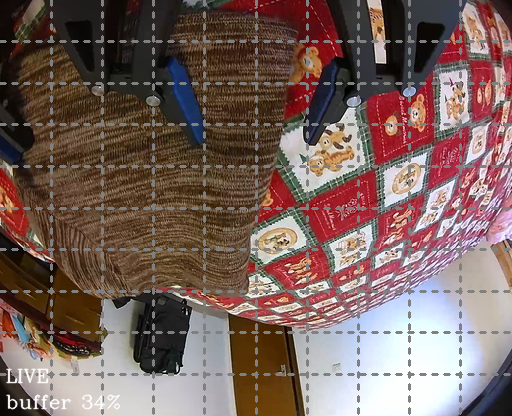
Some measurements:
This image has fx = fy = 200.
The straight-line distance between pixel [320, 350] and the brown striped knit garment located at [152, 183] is 242 centimetres.
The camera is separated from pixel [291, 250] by 28 centimetres.
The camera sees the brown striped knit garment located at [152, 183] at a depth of 11 centimetres.
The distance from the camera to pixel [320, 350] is 175 centimetres.
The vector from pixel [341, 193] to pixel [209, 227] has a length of 15 centimetres.
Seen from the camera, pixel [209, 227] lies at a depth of 14 centimetres.
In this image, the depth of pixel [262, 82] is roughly 10 centimetres.
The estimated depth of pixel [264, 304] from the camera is 47 centimetres.
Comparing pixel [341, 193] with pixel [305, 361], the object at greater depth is pixel [305, 361].
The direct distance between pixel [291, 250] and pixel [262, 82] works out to 23 centimetres.
